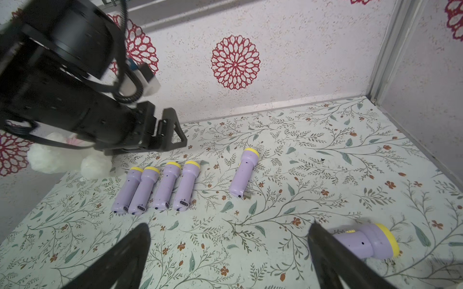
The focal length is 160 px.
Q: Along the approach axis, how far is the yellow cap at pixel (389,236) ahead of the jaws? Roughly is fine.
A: For the fingertips to be even with the yellow cap at pixel (389,236), the arm must advance 10cm.
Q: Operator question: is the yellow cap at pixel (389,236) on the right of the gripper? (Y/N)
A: Y
